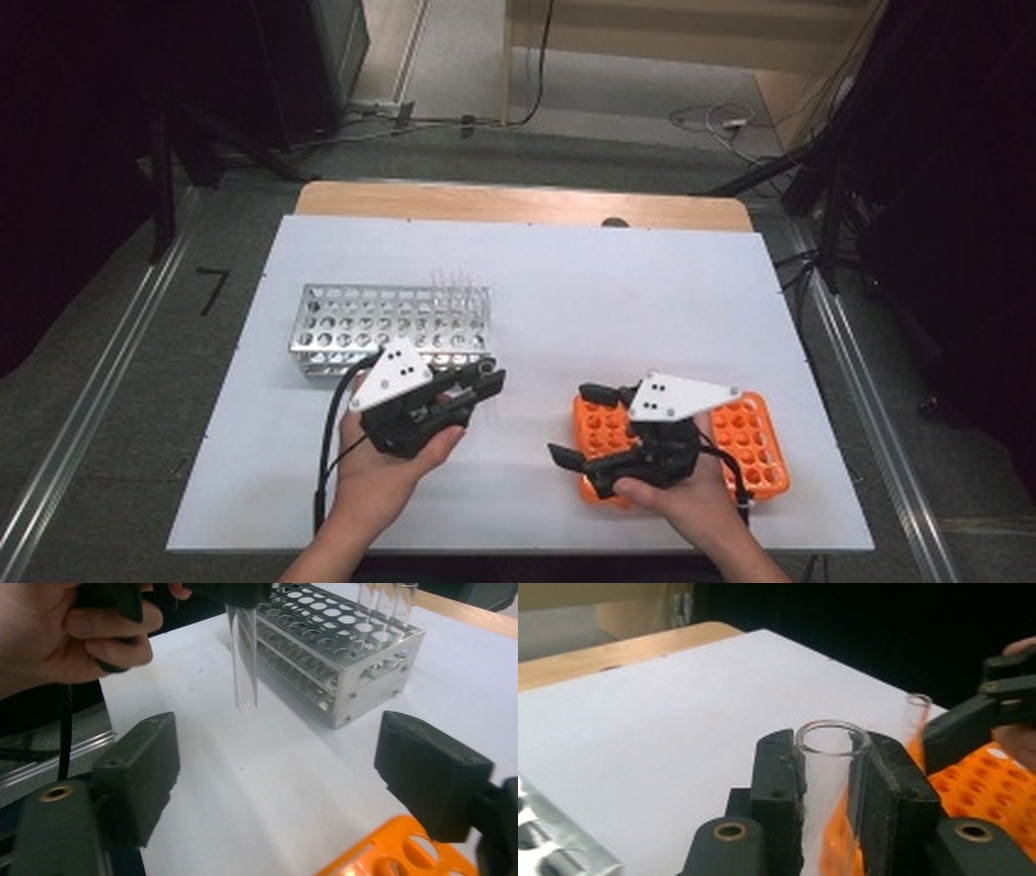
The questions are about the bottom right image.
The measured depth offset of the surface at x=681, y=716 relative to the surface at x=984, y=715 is 24.3 cm.
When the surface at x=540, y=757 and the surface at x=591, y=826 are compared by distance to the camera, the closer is the surface at x=591, y=826.
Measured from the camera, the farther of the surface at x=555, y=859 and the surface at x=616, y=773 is the surface at x=616, y=773.
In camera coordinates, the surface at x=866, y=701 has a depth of 52.2 cm.
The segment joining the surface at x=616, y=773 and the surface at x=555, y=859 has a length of 16.9 cm.
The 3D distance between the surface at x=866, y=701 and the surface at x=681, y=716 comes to 22.7 cm.
